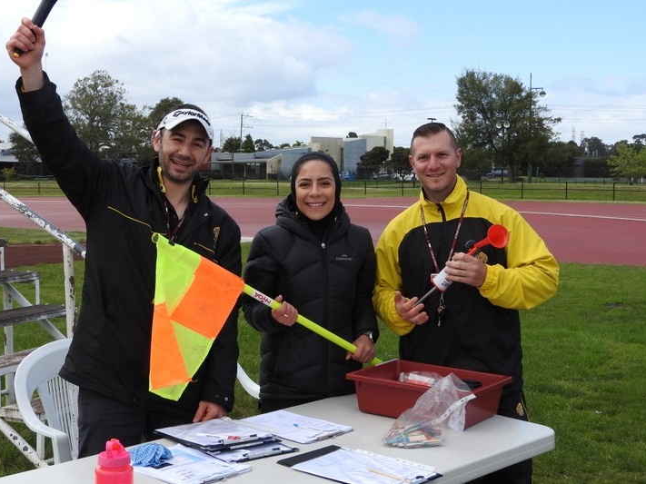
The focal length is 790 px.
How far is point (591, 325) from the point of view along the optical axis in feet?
28.6

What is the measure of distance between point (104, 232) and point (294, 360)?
0.96m

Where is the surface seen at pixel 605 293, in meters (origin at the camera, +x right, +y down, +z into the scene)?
(3.74, 0.69, 10.50)

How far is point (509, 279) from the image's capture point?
10.5ft

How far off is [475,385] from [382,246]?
2.75 ft

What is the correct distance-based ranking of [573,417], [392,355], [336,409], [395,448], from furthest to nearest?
[392,355], [573,417], [336,409], [395,448]

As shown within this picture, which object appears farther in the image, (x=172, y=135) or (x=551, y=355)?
(x=551, y=355)

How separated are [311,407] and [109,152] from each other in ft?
196

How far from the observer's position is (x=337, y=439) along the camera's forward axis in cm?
279

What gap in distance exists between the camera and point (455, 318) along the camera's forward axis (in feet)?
11.1

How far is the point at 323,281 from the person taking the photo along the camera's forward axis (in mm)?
3337

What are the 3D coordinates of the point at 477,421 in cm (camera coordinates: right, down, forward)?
(58, 67, 295)

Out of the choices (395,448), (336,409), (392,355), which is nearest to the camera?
(395,448)

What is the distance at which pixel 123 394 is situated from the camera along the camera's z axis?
3066 millimetres

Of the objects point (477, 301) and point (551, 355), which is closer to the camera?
point (477, 301)

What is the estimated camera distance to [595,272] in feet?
40.7

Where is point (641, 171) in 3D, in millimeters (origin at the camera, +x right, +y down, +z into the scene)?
(24924, -5556, 62143)

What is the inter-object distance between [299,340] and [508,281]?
903mm

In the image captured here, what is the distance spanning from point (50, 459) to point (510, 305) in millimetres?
3279

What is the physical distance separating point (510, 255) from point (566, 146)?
229 ft

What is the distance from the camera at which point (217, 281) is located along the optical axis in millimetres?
2903

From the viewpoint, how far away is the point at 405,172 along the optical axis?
60.4m

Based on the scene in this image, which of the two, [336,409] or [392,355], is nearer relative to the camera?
[336,409]
